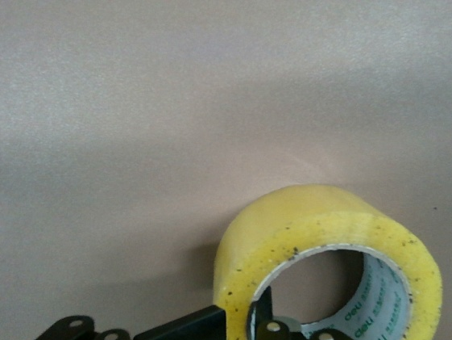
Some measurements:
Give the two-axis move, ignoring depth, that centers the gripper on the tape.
Adjust 2.5cm to the right and 5.6cm up.
